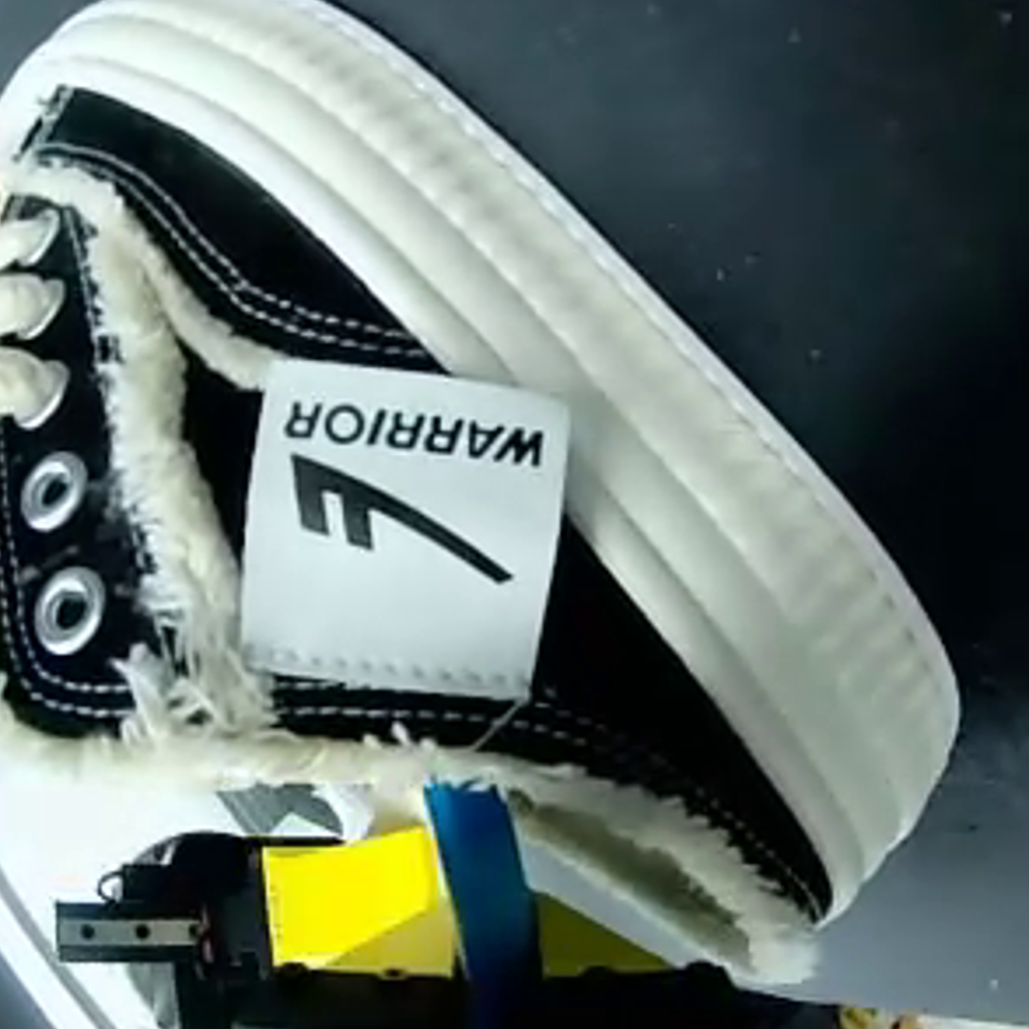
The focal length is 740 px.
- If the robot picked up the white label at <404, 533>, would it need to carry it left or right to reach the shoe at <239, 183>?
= left
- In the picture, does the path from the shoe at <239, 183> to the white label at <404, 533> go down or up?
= down
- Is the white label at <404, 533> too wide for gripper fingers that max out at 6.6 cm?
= no
